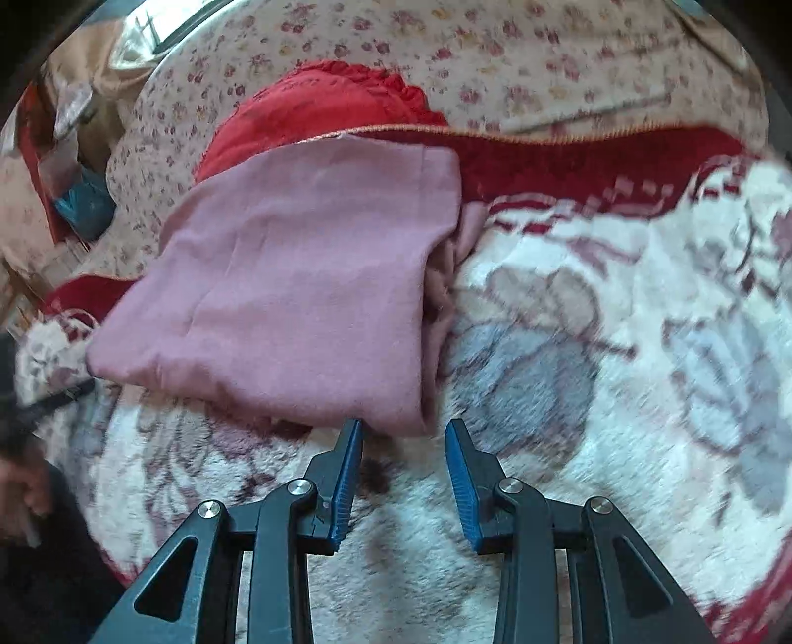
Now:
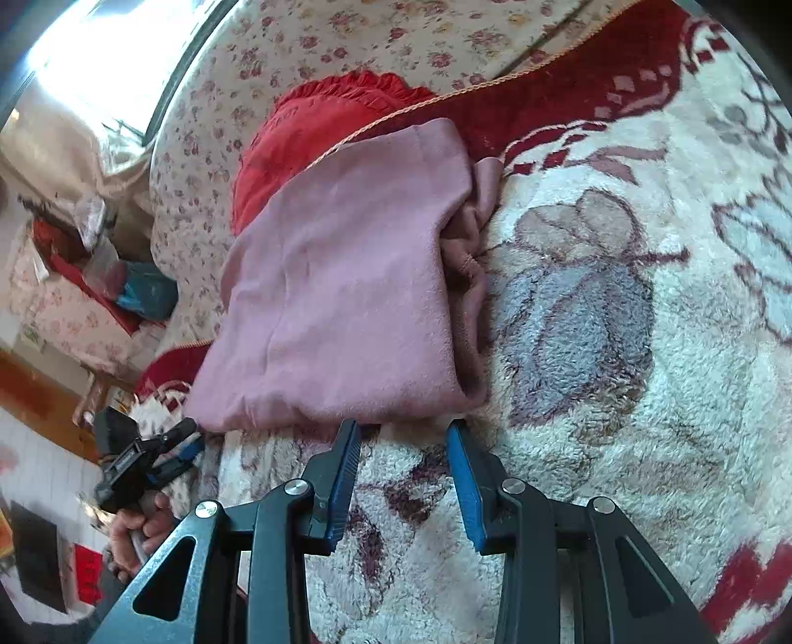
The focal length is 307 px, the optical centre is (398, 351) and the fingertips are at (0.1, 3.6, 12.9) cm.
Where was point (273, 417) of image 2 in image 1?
[189, 386]
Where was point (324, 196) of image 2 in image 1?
[307, 177]
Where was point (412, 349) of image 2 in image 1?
[375, 364]
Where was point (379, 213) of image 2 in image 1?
[357, 215]
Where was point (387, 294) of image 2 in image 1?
[353, 298]
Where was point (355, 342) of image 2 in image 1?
[303, 335]
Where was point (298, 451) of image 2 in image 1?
[208, 430]
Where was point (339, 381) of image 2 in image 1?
[277, 371]
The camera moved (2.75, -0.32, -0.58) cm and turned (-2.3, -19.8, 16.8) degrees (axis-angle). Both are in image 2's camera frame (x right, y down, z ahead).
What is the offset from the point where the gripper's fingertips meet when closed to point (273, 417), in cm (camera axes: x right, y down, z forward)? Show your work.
In image 1: (189, 386)
Lens distortion: too large to triangulate
Depth by eye ≈ 20.0 cm
Right of the camera ≈ -8.8 cm
Down from the camera ≈ 4.7 cm
From the fingertips = (right, down, depth) - fingertips = (-8.8, 4.7, 20.0) - (0.1, 3.6, 12.9) = (-8.9, 1.1, 7.1) cm
Between the fingers? no
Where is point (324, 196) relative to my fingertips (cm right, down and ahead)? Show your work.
In image 1: (307, 177)
Lens distortion: too large to triangulate
Depth by eye ≈ 26.3 cm
Right of the camera ≈ -7.1 cm
Down from the camera ≈ -14.9 cm
From the fingertips = (right, down, depth) - fingertips = (-7.1, -14.9, 26.3) - (0.1, 3.6, 12.9) = (-7.2, -18.5, 13.4) cm
Between the fingers? no
